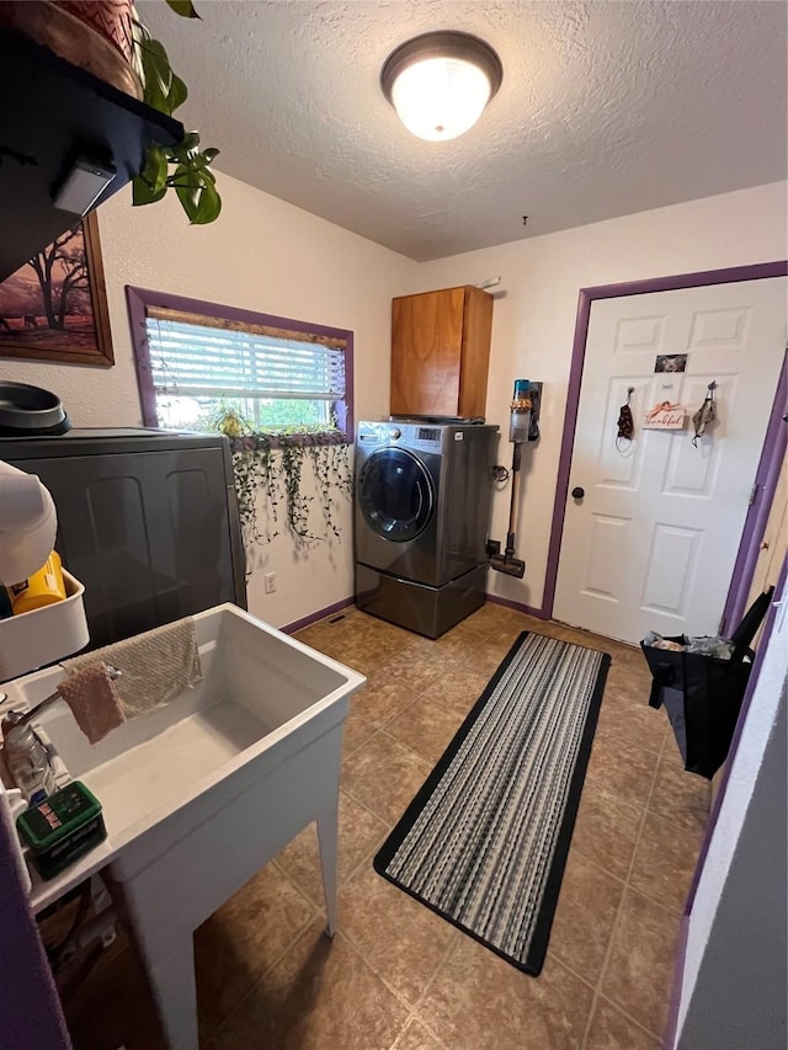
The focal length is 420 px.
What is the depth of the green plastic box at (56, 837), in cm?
55.4
